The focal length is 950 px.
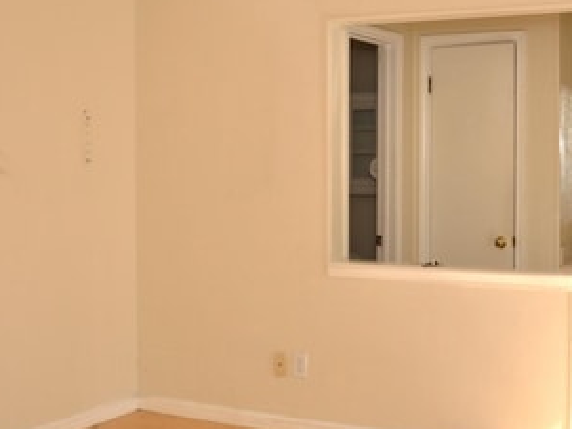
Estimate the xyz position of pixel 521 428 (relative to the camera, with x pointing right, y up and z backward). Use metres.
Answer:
(1.06, -0.96, -4.27)

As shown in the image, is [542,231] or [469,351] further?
[542,231]

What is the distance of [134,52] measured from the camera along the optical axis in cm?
521

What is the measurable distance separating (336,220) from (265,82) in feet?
2.58

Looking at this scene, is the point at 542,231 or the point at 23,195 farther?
the point at 542,231

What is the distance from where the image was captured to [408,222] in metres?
5.80

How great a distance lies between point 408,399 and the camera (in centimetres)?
452

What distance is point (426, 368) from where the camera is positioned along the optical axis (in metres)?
4.48

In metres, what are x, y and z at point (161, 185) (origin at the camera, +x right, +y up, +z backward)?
(-0.67, 0.16, -5.18)

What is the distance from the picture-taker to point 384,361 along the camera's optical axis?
4.58 m

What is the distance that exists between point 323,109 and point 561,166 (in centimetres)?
164

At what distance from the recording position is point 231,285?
4.98m

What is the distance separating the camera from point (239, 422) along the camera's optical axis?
497cm

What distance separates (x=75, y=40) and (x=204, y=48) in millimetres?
653

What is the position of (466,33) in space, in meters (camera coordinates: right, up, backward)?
(1.09, 1.10, -5.67)

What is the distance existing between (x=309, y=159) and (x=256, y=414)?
1.34 m

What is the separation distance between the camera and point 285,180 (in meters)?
4.80

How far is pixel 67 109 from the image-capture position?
4804mm

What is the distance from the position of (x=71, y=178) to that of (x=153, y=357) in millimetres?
1093

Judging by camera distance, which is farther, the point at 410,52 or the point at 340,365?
the point at 410,52

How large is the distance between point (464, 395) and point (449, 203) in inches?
66.3
